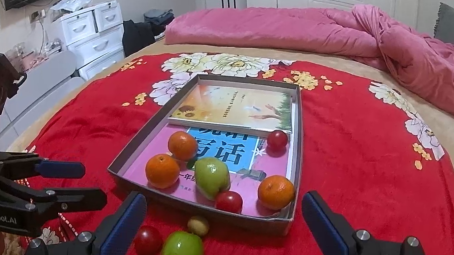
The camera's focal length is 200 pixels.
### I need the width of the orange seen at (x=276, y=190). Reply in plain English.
Close to 3.8 centimetres.

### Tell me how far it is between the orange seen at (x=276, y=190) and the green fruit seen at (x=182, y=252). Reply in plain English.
Around 10.8 centimetres, point to point.

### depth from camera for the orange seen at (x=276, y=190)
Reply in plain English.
Approximately 19.4 centimetres.

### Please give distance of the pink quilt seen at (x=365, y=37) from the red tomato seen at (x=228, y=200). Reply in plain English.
Best guess: 79.3 centimetres.

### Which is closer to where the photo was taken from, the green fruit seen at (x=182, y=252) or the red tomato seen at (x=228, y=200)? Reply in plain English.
The green fruit is nearer.

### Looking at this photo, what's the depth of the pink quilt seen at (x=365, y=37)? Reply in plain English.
Maybe 57.0 centimetres.

